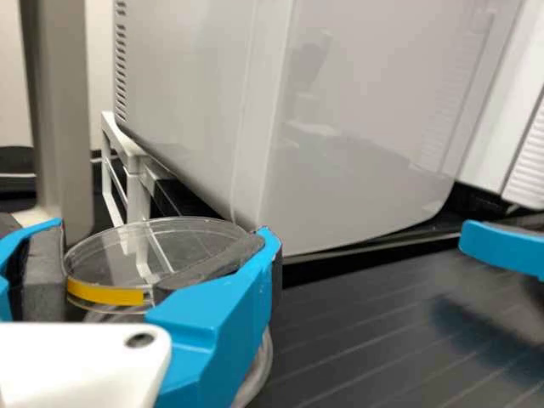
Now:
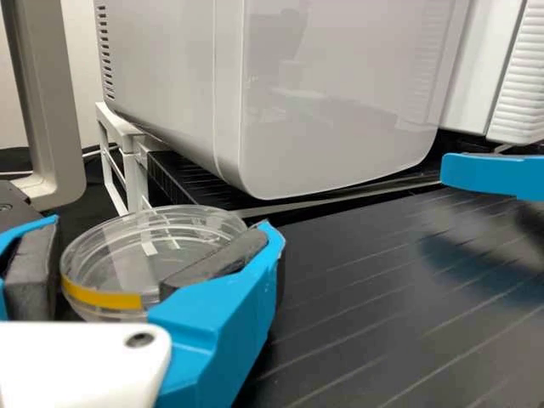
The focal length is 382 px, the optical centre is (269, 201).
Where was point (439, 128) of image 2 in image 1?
[456, 181]
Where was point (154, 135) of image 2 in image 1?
[161, 163]
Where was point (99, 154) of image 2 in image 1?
[99, 162]
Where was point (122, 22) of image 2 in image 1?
[141, 45]
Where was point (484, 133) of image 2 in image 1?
[500, 192]
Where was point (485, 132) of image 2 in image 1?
[501, 191]
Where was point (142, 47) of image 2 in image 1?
[161, 77]
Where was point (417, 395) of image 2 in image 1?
out of view
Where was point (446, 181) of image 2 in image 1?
[465, 250]
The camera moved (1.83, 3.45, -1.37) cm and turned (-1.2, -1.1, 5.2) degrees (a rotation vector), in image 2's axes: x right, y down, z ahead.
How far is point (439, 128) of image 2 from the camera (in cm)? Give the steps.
In image 1: (456, 181)
Lens distortion: small
With the camera's turn undone = (456, 181) rotated by (1.2, 1.1, -5.2) degrees = (463, 155)
Disparity in y = 155 - 128 = 27 px
Pixels from centre = 155 - 201 = -46 px
Depth = (focal length × move down - pixels from centre × move ahead) / disparity = (382 × 3.45 - (-46) × (-1.37)) / 27 = (1317.9 - 63.02) / 27 = 1254.88 / 27 = 46.5 cm
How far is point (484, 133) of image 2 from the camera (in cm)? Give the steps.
In image 1: (500, 192)
Lens distortion: small
With the camera's turn undone = (500, 192) rotated by (1.2, 1.1, -5.2) degrees = (508, 162)
Disparity in y = 162 - 133 = 29 px
Pixels from centre = 162 - 201 = -39 px
Depth = (focal length × move down - pixels from centre × move ahead) / disparity = (382 × 3.45 - (-39) × (-1.37)) / 29 = (1317.9 - 53.43) / 29 = 1264.47 / 29 = 43.6 cm
